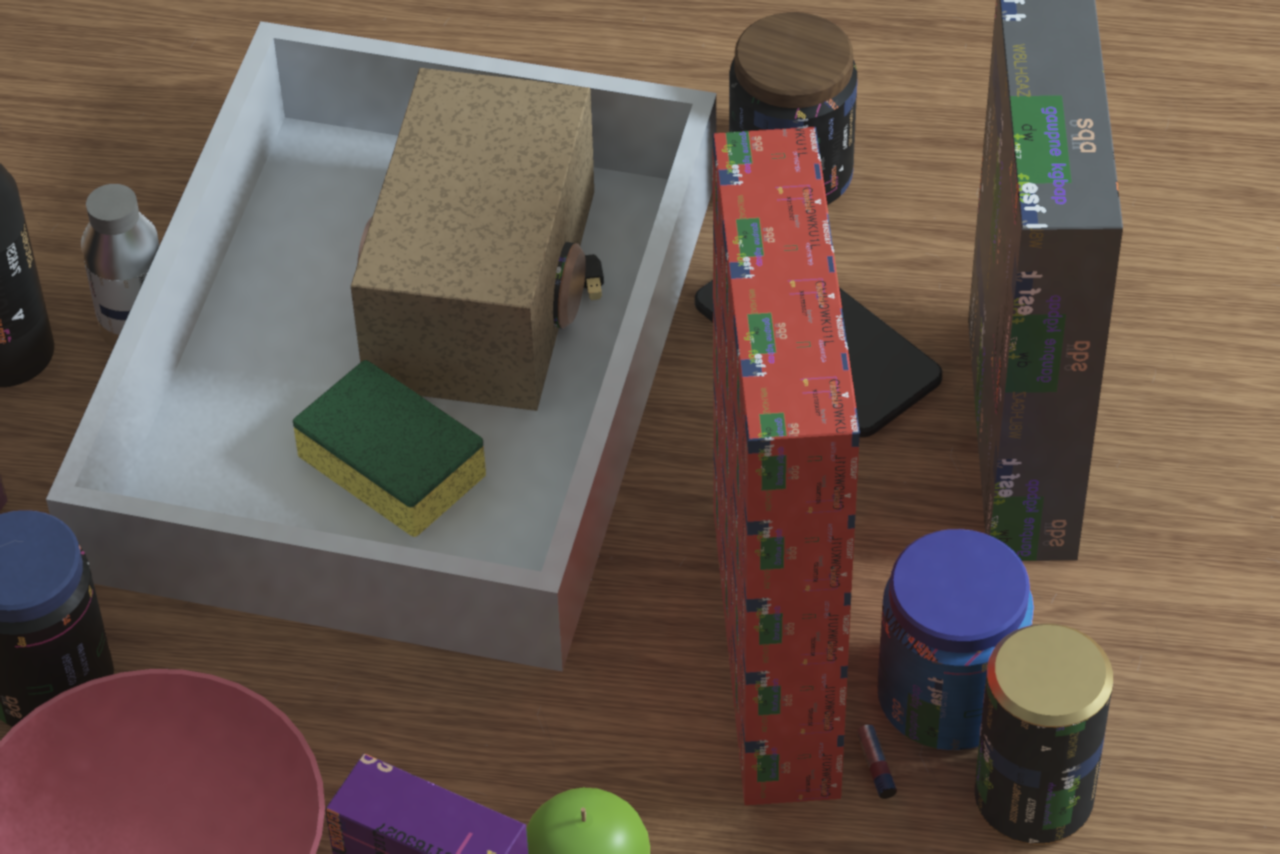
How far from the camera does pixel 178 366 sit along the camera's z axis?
2.04 meters

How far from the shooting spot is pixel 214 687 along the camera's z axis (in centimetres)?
181.6

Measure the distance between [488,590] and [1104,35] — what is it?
64.3 centimetres

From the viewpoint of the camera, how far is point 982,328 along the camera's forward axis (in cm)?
195.3

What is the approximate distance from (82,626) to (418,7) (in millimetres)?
600

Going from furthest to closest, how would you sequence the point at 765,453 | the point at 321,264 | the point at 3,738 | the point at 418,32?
1. the point at 418,32
2. the point at 321,264
3. the point at 3,738
4. the point at 765,453

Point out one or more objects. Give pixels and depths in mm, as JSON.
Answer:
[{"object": "jar", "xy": [798, 87], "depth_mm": 2033}, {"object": "bottle", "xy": [116, 255], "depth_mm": 1990}]

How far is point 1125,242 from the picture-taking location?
2095 mm

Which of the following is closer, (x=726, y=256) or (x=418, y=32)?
(x=726, y=256)

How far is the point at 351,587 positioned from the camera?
6.163 feet

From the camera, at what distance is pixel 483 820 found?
1622 millimetres

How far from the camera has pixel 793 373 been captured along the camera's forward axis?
1.61 metres

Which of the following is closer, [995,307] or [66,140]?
[995,307]

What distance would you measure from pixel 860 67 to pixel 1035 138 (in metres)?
0.46

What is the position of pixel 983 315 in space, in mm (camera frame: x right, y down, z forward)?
(201, -65, 1946)

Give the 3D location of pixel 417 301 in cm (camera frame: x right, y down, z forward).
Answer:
(-13.1, -7.4, 195.2)

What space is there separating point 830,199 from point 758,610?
0.48 m

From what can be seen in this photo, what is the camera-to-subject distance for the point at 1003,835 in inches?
71.36
